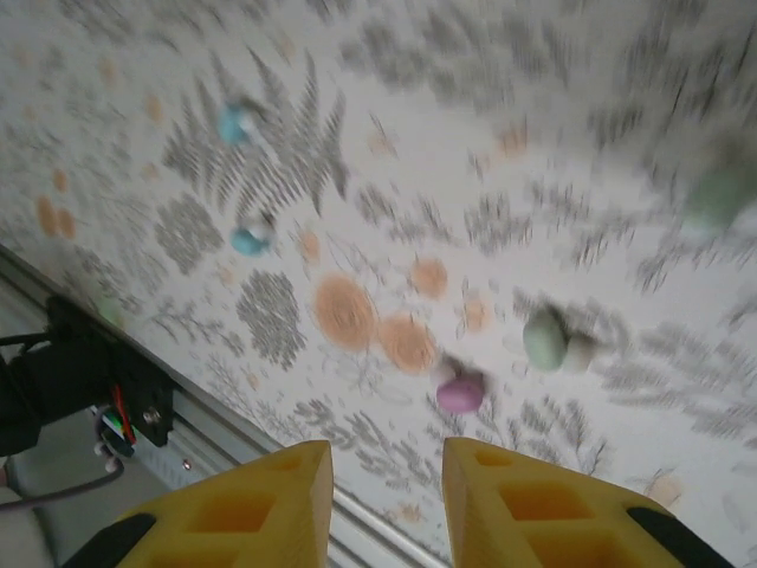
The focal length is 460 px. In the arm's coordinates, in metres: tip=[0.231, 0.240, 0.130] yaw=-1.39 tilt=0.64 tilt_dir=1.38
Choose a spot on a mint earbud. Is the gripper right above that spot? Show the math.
Mint earbud: pixel (543, 337)
Where the gripper would land: (547, 317)
Gap right in the image ≈ 0.000 m
Gap up in the image ≈ -0.008 m
Image right, in the arm's axes = (cos(yaw), sin(yaw)) = (cos(-1.39), sin(-1.39)) = (0.180, -0.984)
Image up, in the arm's axes = (-sin(yaw), cos(yaw)) = (0.984, 0.180)
Move = gap right · image right + gap up · image up = 0.000 · (0.180, -0.984) + (-0.008) · (0.984, 0.180) = (-0.008, -0.001) m
New position = tip + move = (0.231, 0.240) + (-0.008, -0.001) = (0.223, 0.239) m
Length of the move = √((-0.008)² + (-0.001)²) = 0.008 m
Lined up (within 0.02 m)? 0.008 < 0.02, so yes
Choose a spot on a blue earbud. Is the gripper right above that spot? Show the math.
Blue earbud: pixel (248, 240)
Where the gripper would land: (547, 317)
Gap right in the image ≈ -0.164 m
Gap up in the image ≈ 0.023 m
Image right, in the arm's axes = (cos(yaw), sin(yaw)) = (cos(-1.39), sin(-1.39)) = (0.180, -0.984)
Image up, in the arm's axes = (-sin(yaw), cos(yaw)) = (0.984, 0.180)
Move = gap right · image right + gap up · image up = -0.164 · (0.180, -0.984) + 0.023 · (0.984, 0.180) = (-0.007, 0.166) m
New position = tip + move = (0.231, 0.240) + (-0.007, 0.166) = (0.224, 0.406) m
Length of the move = √((-0.007)² + 0.166²) = 0.166 m
Lined up (within 0.02 m)? 0.166 ≥ 0.02, so no
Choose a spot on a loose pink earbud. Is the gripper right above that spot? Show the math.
Loose pink earbud: pixel (459, 392)
Where the gripper would land: (547, 317)
Gap right in the image ≈ -0.034 m
Gap up in the image ≈ -0.038 m
Image right, in the arm's axes = (cos(yaw), sin(yaw)) = (cos(-1.39), sin(-1.39)) = (0.180, -0.984)
Image up, in the arm's axes = (-sin(yaw), cos(yaw)) = (0.984, 0.180)
Move = gap right · image right + gap up · image up = -0.034 · (0.180, -0.984) + (-0.038) · (0.984, 0.180) = (-0.044, 0.027) m
New position = tip + move = (0.231, 0.240) + (-0.044, 0.027) = (0.187, 0.267) m
Length of the move = √((-0.044)² + 0.027²) = 0.052 m
Lined up (within 0.02 m)? 0.052 ≥ 0.02, so no
